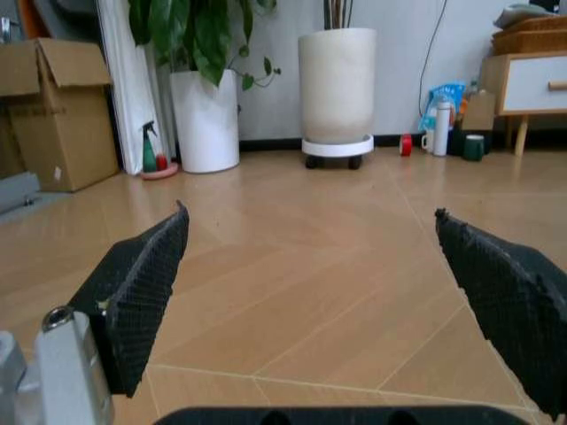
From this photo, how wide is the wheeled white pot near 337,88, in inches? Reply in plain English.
Width-wise, the wheeled white pot near 337,88 comes in at 14.7 in.
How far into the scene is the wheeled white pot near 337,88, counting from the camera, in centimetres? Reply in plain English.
Measured from the camera, the wheeled white pot near 337,88 is 139.7 cm away.
